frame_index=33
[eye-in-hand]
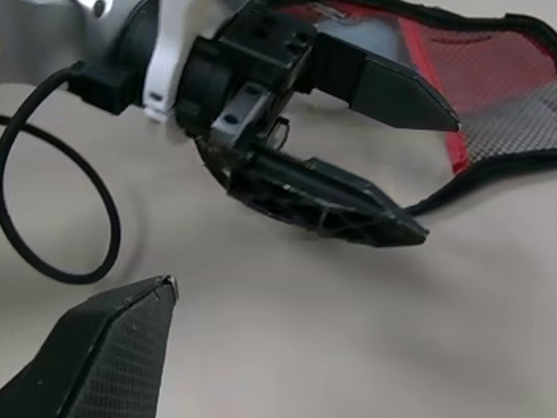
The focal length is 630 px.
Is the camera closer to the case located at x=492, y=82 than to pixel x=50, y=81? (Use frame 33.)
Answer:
no
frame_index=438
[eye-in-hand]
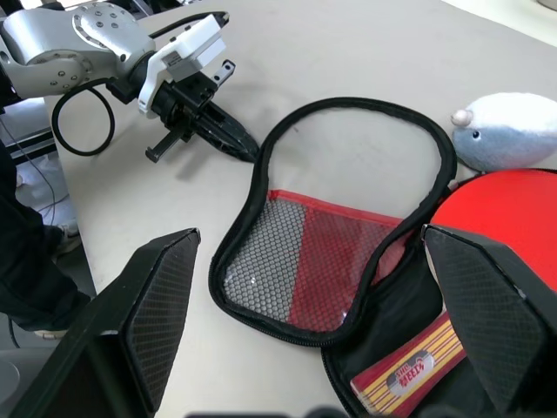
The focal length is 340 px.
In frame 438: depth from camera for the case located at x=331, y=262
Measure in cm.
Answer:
26.5 cm
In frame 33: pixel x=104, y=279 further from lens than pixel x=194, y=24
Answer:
yes
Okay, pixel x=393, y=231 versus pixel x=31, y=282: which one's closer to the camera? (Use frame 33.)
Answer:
pixel x=393, y=231
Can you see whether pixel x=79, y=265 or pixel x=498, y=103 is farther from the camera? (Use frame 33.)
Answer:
pixel x=498, y=103
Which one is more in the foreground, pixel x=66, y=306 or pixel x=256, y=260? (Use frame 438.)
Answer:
pixel x=256, y=260
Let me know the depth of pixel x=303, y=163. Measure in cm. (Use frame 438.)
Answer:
33.3 cm
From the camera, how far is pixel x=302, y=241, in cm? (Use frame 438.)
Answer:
27.9 cm
